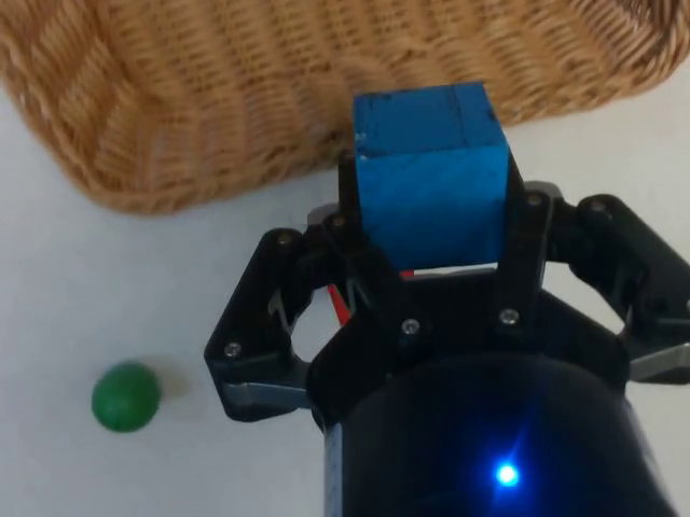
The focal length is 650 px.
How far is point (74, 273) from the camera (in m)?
0.408
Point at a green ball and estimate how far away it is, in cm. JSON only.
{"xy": [125, 397], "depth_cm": 42.3}
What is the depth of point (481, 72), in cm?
32.0
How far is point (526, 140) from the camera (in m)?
0.376
